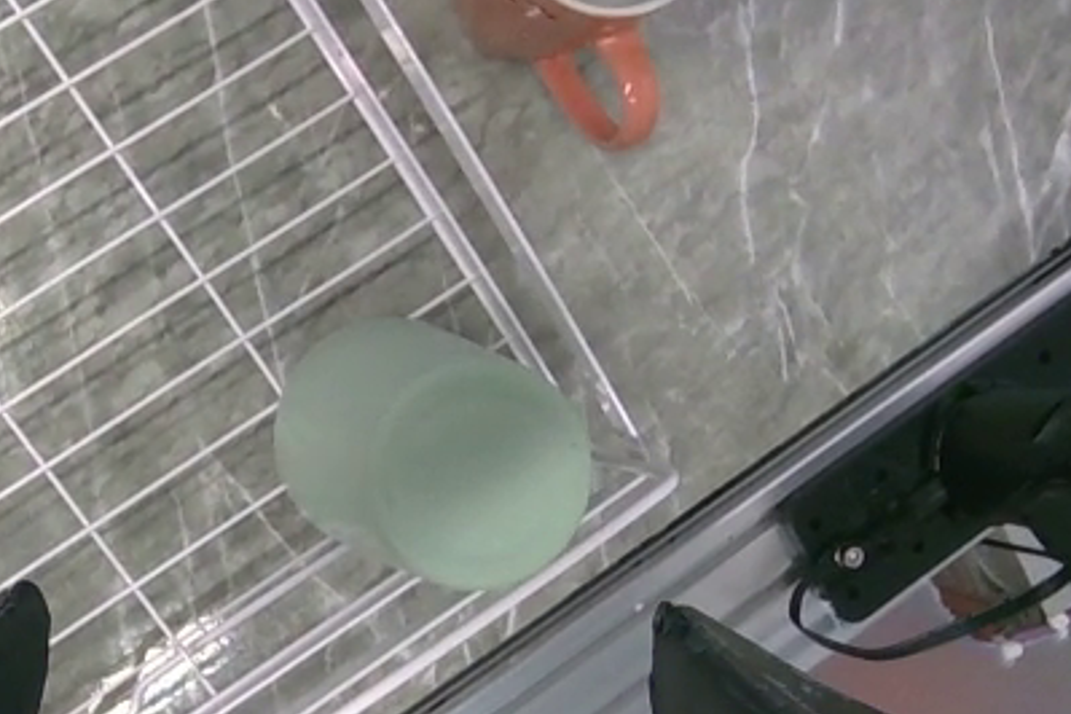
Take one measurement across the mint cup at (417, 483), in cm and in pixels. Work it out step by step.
Real size ≈ 6.2 cm
Edge pixels: (382, 562), (479, 347)
Size in the image = √((479 - 382)² + (562 - 347)²) = 236 px
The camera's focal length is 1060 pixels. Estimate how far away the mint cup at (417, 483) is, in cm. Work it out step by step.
Depth = focal length × real size / size in the image = 1060 × 6.2 / 236 = 27.8 cm
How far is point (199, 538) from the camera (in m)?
0.431
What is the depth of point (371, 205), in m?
0.430
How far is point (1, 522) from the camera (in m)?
0.415
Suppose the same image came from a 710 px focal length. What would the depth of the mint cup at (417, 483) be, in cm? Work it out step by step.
Depth = focal length × real size / size in the image = 710 × 6.2 / 236 = 18.7 cm
